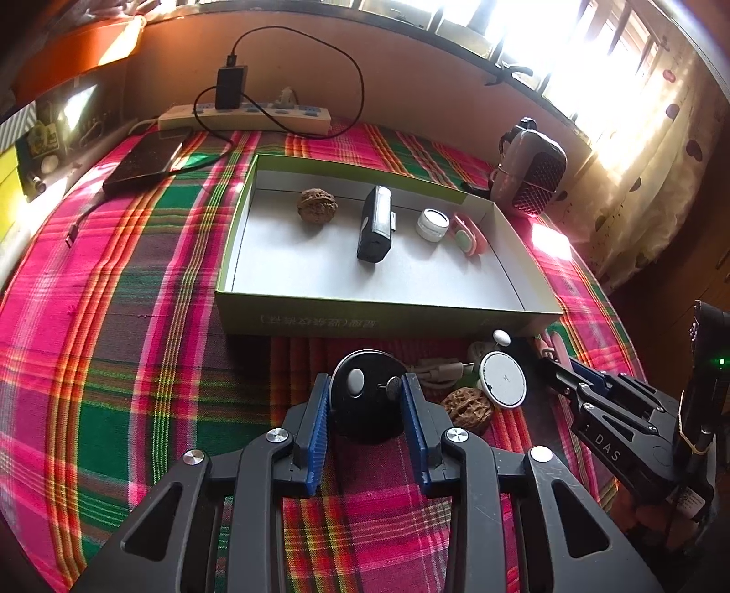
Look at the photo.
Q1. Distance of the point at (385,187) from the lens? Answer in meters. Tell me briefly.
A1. In camera coordinates, the point at (385,187) has a depth of 0.236m.

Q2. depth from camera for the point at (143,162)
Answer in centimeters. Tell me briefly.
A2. The distance from the camera to the point at (143,162) is 18.9cm.

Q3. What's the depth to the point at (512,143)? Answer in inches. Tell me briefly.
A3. The range from the camera to the point at (512,143) is 11.2in.

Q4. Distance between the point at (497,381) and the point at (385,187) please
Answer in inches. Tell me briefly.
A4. The distance of the point at (497,381) from the point at (385,187) is about 7.4in.

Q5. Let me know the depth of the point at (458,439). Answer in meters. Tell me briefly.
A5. The point at (458,439) has a depth from the camera of 0.074m.

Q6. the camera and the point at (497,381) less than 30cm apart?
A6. yes

